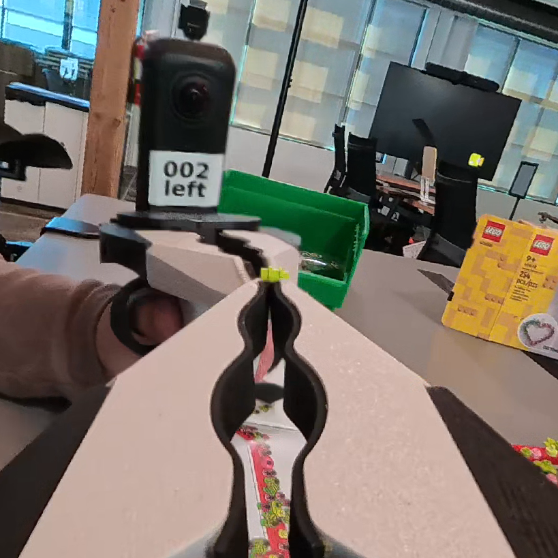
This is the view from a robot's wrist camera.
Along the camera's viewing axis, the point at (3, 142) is 62.1 centimetres out.
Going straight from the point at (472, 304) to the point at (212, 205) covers 43.9 centimetres.
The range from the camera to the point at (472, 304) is 65.5 centimetres.
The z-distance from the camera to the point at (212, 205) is 31.3 centimetres.
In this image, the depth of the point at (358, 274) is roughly 83.4 centimetres.
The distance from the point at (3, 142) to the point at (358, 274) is 49.7 centimetres.
